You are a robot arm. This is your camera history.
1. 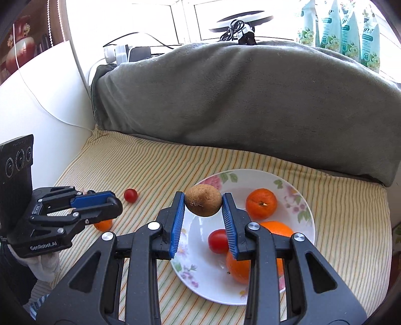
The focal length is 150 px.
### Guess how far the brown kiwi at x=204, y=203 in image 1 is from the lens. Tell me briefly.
Estimated at 4 inches.

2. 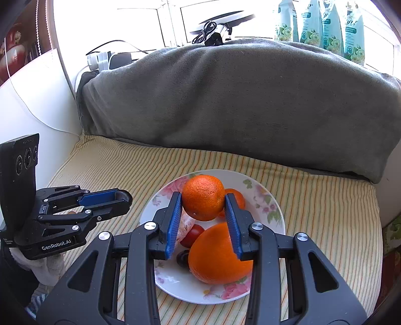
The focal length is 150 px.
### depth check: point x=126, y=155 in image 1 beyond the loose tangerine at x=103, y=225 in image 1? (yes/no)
yes

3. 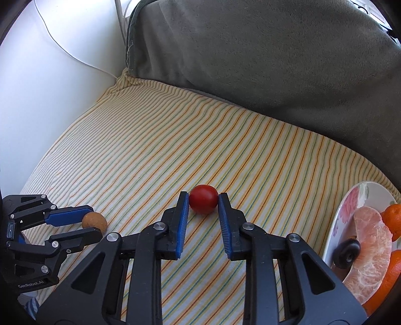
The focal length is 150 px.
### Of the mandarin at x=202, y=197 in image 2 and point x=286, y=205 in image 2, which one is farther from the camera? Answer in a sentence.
I think point x=286, y=205 in image 2.

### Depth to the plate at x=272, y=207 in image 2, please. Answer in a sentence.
It's 7 inches away.

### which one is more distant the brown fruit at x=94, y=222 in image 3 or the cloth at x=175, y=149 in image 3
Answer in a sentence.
The cloth is deeper.

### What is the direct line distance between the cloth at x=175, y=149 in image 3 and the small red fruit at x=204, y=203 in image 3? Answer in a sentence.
It's about 3 inches.

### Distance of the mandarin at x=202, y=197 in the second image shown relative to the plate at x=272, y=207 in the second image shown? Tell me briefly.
Roughly 4 inches.

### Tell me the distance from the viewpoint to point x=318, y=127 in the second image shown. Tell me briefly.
Roughly 7 inches.

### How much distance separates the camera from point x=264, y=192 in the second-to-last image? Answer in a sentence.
It's roughly 7 inches from the lens.

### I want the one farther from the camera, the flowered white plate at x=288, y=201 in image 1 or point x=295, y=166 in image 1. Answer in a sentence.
My answer is point x=295, y=166 in image 1.

